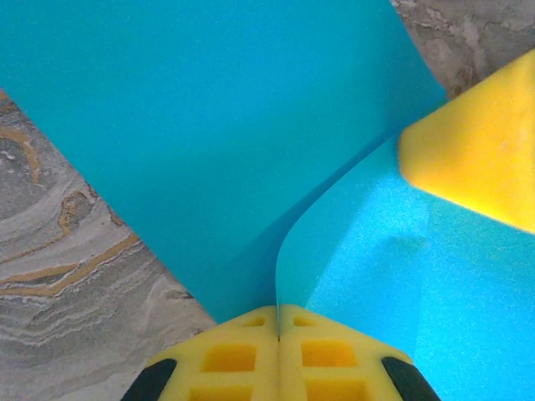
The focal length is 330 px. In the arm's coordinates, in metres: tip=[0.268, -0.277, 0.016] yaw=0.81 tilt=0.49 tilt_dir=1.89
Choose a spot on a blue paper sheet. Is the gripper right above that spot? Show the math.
Blue paper sheet: at (211, 116)
Going straight down, the gripper lands at: (276, 324)
Error right in the picture ≈ -0.018 m
Error up in the picture ≈ 0.057 m
Picture right, in the arm's axes = (cos(yaw), sin(yaw)) = (cos(0.81), sin(0.81)) = (0.689, 0.724)
Picture up, in the arm's axes = (-sin(yaw), cos(yaw)) = (-0.724, 0.689)
Move = error right * picture right + error up * picture up = -0.018 * (0.689, 0.724) + 0.057 * (-0.724, 0.689) = (-0.054, 0.026) m
Goal = tip + move = (0.268, -0.277) + (-0.054, 0.026) = (0.214, -0.251) m
Distance to move = sqrt((-0.054)^2 + 0.026^2) = 0.060 m
Lined up (within 0.02 m)? 0.060 >= 0.02, so no
